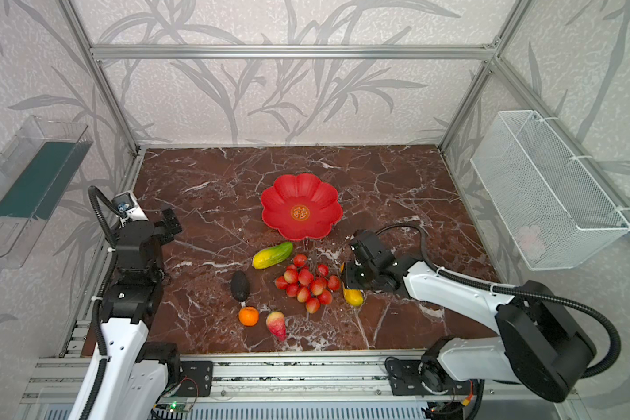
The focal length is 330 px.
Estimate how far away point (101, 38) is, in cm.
94.3
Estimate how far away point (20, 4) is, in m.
0.727
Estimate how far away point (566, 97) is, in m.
0.769
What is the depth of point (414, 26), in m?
0.938
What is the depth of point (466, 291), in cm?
51.8
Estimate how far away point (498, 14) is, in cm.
90.8
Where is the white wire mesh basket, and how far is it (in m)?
(542, 219), 0.802 m
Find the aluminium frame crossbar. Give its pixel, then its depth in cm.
(456, 52), 97.0 cm
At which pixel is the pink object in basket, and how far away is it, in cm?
(529, 240), 76.0 cm
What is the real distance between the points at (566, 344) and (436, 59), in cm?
83.0
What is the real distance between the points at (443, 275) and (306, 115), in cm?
74.5
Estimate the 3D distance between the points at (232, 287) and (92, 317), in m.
0.397
